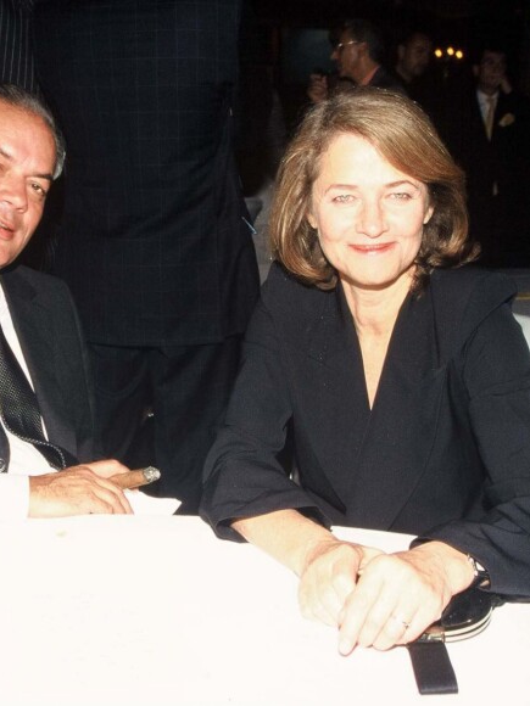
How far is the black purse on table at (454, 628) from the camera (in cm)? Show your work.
Edge pixels: (471, 587), (422, 695)
True size ≈ 13.7 cm
Size in pixels = √((471 - 422)² + (695 - 587)²) = 119 px
Focal length ≈ 840 px
Distance = focal length × true size / size in pixels = 840 × 13.7 / 119 = 96.7 cm
